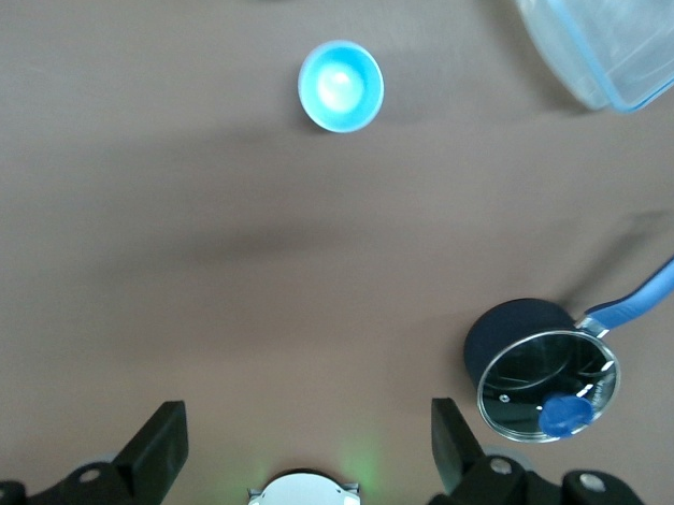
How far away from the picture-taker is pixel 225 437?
0.644 meters

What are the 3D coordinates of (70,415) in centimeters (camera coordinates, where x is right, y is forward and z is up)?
(-40.7, 62.9, -24.9)

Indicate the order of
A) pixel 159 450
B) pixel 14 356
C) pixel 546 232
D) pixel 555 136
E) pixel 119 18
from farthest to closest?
pixel 14 356, pixel 546 232, pixel 555 136, pixel 119 18, pixel 159 450

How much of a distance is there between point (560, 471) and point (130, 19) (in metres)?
0.869

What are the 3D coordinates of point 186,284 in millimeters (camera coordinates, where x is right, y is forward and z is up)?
(-197, 544, -42)

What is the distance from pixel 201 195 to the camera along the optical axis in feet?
1.640

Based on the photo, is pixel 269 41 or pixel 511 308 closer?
pixel 269 41

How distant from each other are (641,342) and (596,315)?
0.160 meters

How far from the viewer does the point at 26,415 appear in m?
0.629

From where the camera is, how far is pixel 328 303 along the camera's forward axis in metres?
0.555

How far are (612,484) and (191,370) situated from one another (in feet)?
1.913

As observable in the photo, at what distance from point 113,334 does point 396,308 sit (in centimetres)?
39.2

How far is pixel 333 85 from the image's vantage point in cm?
43.8

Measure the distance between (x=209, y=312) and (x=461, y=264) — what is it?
0.339 m

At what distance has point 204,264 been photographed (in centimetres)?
53.4

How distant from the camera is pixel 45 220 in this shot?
513 mm

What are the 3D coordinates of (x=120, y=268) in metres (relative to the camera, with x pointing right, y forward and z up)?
(-0.280, 0.537, -0.020)

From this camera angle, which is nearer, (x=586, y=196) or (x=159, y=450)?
(x=159, y=450)

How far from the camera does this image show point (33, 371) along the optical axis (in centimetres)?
59.8

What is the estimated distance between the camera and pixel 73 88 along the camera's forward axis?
0.455 metres

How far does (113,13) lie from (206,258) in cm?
28.3

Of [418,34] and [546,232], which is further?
[546,232]

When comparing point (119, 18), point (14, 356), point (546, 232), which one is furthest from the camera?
point (14, 356)
